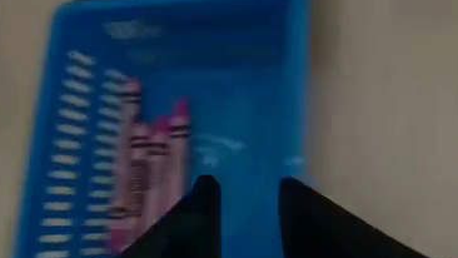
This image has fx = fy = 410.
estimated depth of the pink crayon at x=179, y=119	0.209 meters
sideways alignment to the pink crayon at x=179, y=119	Left: 0.029 meters
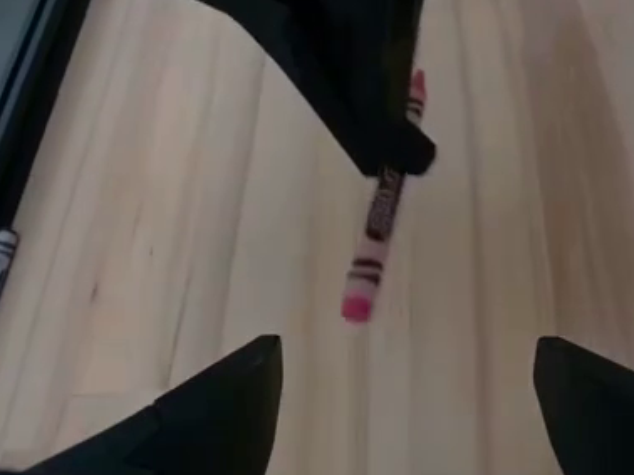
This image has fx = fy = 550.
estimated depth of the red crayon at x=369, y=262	0.140 meters
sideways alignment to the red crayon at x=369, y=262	Left: 0.011 meters
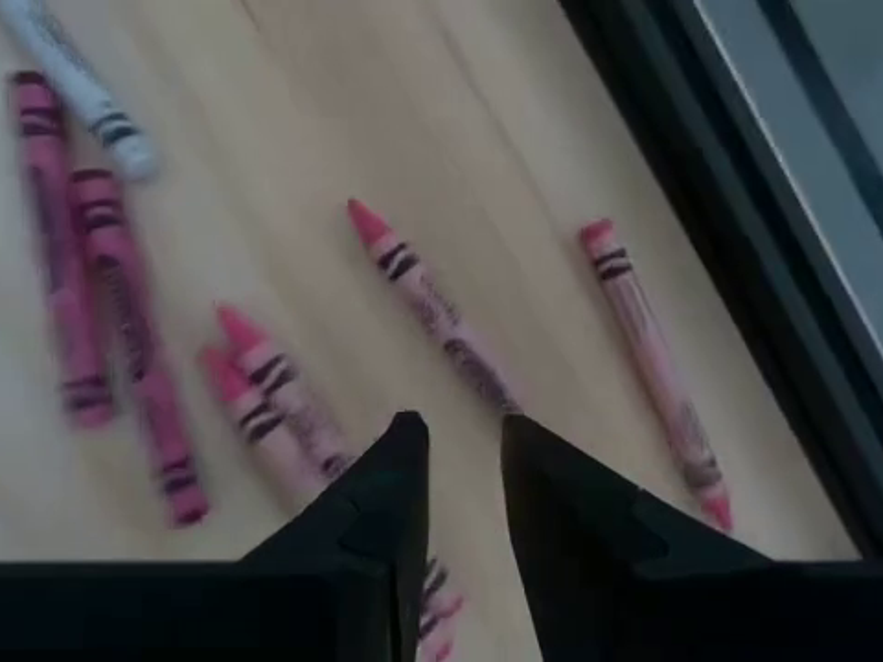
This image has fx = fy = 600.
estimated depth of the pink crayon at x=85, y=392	0.133 meters
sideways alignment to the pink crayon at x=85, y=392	Left: 0.083 meters
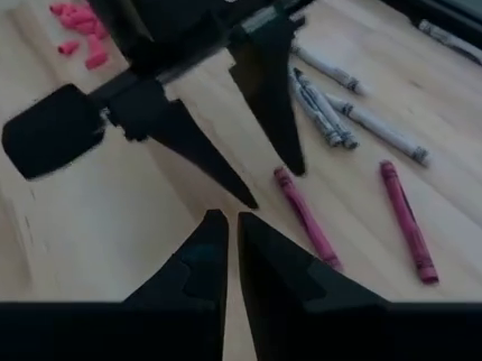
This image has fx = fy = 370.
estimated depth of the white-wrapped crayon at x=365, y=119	0.269 meters
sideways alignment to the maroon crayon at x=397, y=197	Right: 0.115 meters
